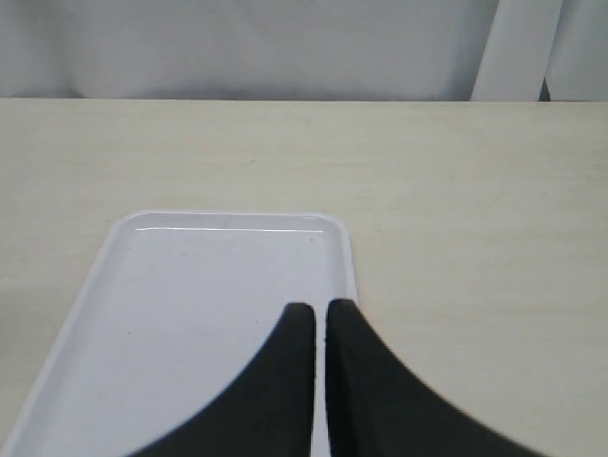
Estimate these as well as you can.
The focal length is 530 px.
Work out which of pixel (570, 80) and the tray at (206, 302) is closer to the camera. the tray at (206, 302)
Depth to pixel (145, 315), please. 36.0 cm
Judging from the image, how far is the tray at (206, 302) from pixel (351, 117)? 32.4 cm
